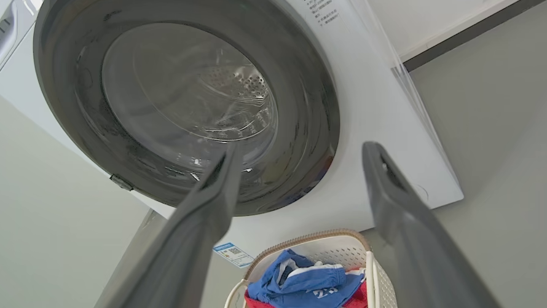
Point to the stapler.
Can't see any stapler.
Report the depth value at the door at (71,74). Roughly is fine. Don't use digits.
Forty-nine centimetres.
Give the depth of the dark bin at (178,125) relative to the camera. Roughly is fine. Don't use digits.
Not in view.
